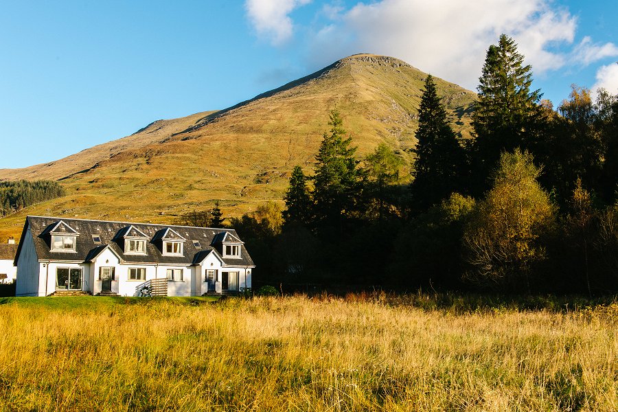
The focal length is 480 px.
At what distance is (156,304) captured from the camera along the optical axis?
2223 cm

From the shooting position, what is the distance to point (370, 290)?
141ft

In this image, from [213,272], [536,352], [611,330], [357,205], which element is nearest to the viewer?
[536,352]

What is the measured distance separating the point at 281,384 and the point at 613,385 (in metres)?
4.94

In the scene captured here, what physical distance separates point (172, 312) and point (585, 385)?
13.4m

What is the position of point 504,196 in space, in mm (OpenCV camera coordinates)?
(13330, -633, 32562)

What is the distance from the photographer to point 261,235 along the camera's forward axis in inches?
3027

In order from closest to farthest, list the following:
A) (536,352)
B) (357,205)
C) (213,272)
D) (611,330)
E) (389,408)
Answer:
(389,408)
(536,352)
(611,330)
(213,272)
(357,205)

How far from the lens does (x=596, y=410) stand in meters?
6.26

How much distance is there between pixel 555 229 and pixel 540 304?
1084 cm

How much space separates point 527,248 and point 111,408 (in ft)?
100

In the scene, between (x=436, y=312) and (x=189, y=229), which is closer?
(x=436, y=312)

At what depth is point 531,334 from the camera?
12125 mm

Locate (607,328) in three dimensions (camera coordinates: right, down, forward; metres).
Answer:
(8.31, 3.42, 13.30)

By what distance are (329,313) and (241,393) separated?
10.4 metres

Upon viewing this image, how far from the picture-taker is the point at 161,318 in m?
15.3

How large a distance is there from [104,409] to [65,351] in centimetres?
363

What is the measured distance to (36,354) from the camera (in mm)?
9492

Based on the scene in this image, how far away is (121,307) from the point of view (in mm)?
21297

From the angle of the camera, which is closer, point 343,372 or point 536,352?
point 343,372

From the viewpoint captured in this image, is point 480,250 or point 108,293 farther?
point 108,293

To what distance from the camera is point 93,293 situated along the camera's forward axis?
41844 millimetres

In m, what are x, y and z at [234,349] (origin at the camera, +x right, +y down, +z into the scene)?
(-1.61, 3.10, 10.28)
